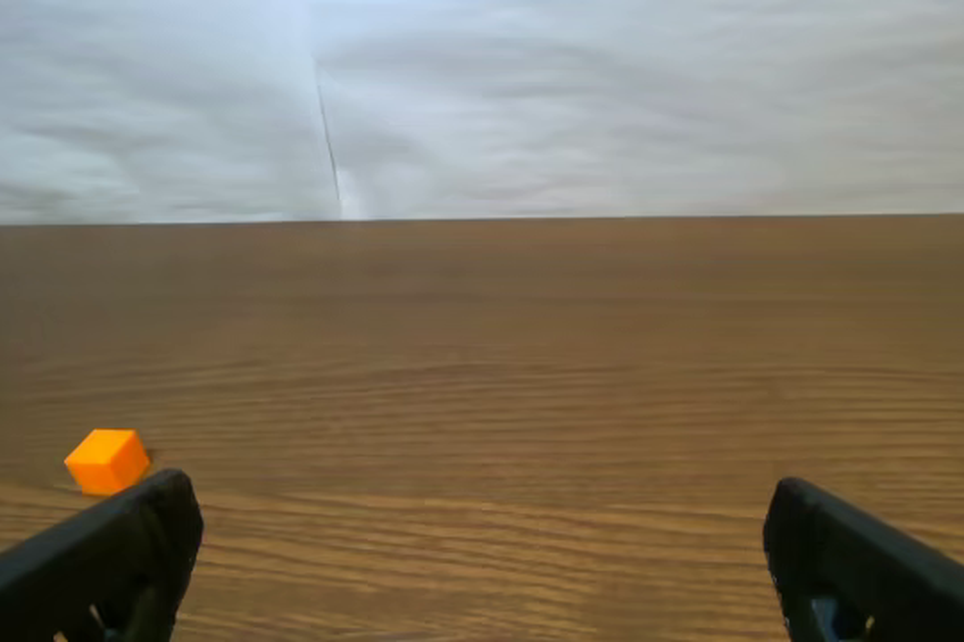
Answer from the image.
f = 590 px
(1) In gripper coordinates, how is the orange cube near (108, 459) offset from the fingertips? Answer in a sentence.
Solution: Move 20.9 centimetres to the left, 14.3 centimetres down and 17.1 centimetres forward.
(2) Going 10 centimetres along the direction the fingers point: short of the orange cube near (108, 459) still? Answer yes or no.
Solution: yes
